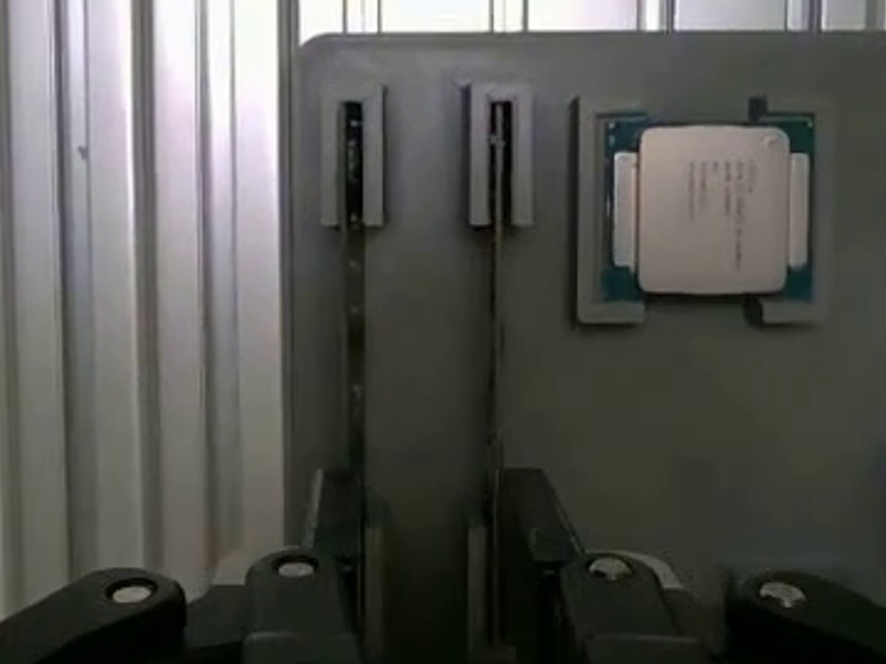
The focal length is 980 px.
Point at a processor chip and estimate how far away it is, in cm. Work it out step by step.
Pixel: (712, 181)
Endpoints: (713, 127), (713, 294)
Size in the image = 294 − 127 = 167 px
Physical size ≈ 4.2 cm
Depth = focal length × physical size ÷ size in the image = 980 × 4.2 ÷ 167 = 24.6 cm
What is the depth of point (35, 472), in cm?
27.2
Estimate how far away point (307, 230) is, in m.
0.262
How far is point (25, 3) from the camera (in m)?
0.265
